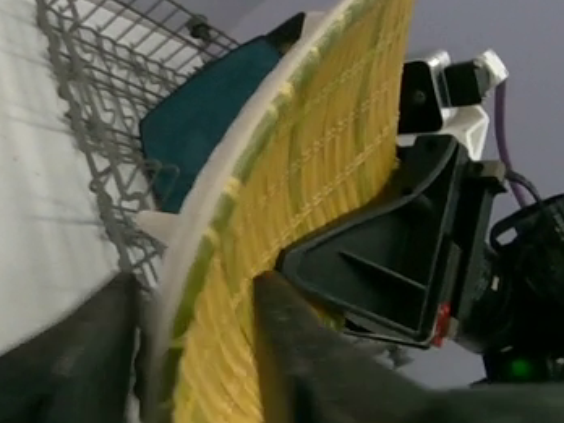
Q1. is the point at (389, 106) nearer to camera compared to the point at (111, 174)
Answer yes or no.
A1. yes

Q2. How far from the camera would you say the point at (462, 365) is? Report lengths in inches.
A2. 32.8

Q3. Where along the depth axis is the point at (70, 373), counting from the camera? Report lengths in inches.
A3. 3.3

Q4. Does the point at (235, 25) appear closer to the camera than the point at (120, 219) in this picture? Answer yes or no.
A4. no

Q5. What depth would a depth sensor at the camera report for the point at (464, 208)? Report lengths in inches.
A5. 12.3

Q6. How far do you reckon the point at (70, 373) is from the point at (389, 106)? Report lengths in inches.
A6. 8.7

